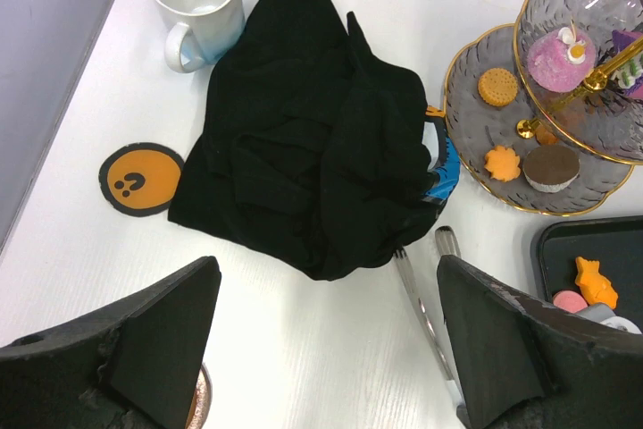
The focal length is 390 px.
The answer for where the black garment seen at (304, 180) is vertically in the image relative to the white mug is down.
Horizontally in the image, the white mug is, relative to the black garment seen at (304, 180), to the left.
